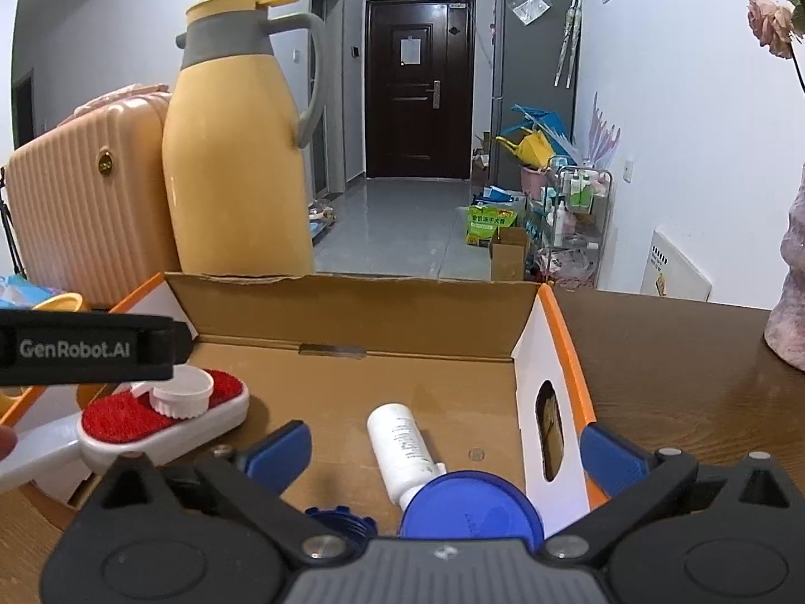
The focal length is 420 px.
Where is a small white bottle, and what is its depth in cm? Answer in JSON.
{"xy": [402, 443], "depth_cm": 21.4}
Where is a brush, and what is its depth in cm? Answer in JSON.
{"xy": [166, 416], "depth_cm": 18.4}
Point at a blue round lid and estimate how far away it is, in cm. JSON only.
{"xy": [471, 508], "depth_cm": 17.1}
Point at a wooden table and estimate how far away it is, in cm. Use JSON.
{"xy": [696, 399], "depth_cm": 28.9}
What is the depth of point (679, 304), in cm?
43.3
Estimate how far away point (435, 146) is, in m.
4.190
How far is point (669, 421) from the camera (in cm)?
27.1
